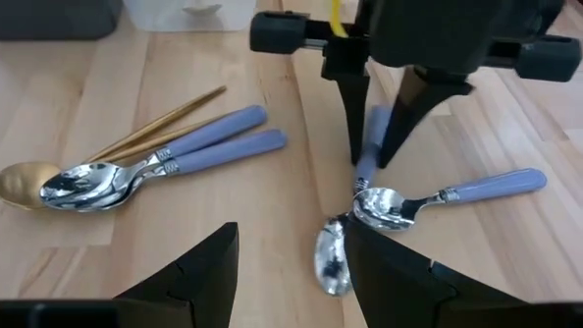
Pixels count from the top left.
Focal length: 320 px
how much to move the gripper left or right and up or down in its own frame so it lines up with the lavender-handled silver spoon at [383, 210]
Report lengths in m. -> Right: 0.066 meters, then down: 0.038 meters
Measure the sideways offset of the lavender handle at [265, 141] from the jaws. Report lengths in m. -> Left: 0.012 meters
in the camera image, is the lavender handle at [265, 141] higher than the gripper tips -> Yes
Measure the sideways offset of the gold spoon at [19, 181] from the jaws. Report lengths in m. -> Left: 0.169 meters
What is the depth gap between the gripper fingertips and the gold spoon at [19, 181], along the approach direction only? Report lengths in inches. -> ~3.6 inches
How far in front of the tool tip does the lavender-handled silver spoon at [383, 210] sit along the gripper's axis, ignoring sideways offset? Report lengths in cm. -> ~9.3 centimeters
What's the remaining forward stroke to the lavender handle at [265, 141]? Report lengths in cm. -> ~14.1 centimeters
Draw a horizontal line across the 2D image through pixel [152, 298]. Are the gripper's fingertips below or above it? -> Above
